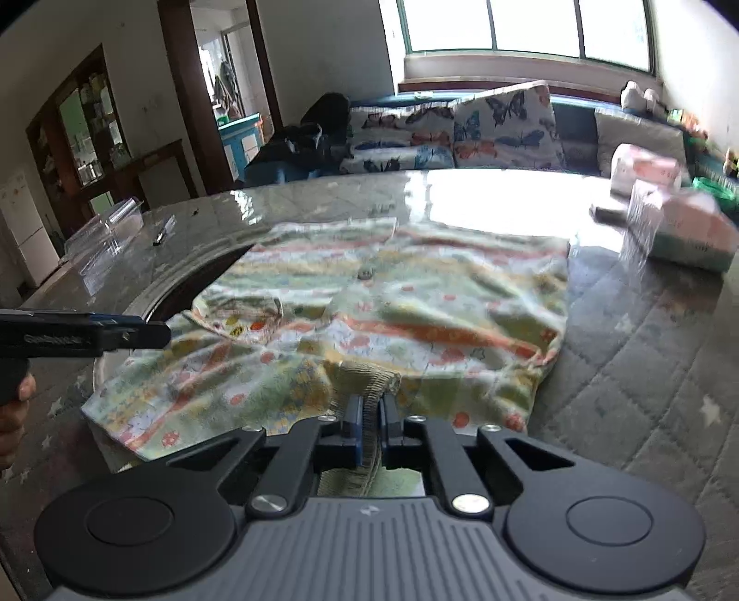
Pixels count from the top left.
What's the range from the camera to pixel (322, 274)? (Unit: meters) 0.317
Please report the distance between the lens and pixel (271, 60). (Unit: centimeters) 168.9
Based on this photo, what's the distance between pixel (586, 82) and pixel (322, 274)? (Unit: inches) 105.9
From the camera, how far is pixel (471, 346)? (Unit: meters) 0.204
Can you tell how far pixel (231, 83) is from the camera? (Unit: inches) 124.4
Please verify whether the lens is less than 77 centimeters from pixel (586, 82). no
